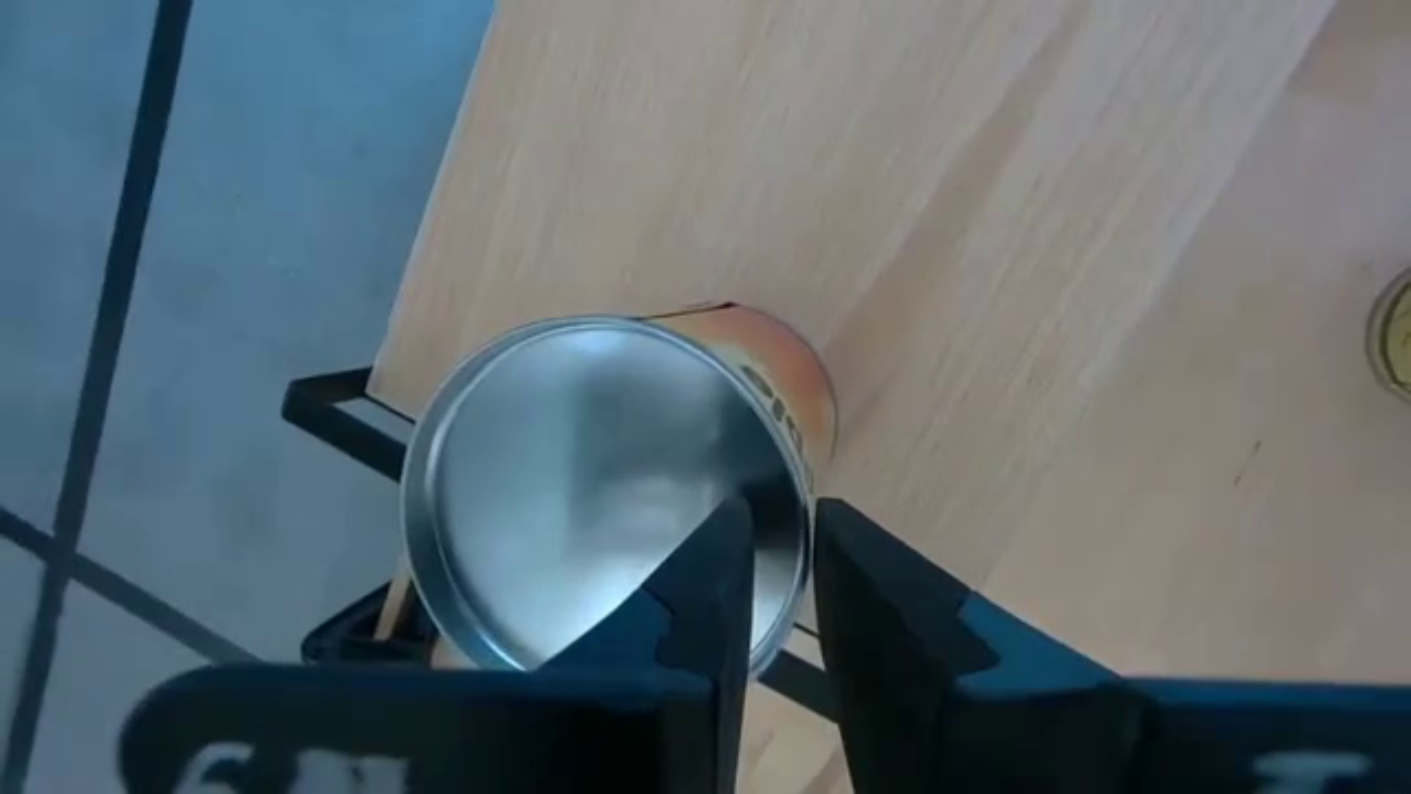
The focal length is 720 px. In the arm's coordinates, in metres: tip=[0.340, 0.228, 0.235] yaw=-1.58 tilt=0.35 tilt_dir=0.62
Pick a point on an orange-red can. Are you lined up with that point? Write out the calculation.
Orange-red can: pixel (587, 497)
Where the gripper would land: (782, 520)
Error right in the picture: about -0.033 m
Error up in the picture: about 0.003 m
Picture right, in the arm's axes = (cos(yaw), sin(yaw)) = (cos(-1.58), sin(-1.58)) = (-0.009, -1.000)
Picture up, in the arm's axes = (-sin(yaw), cos(yaw)) = (1.000, -0.009)
Move = error right * picture right + error up * picture up = -0.033 * (-0.009, -1.000) + 0.003 * (1.000, -0.009) = (0.003, 0.033) m
New position = tip + move = (0.340, 0.228) + (0.003, 0.033) = (0.343, 0.261) m
Length of the move = sqrt(0.003^2 + 0.033^2) = 0.033 m
Lined up (within 0.02 m)? 0.033 >= 0.02, so no
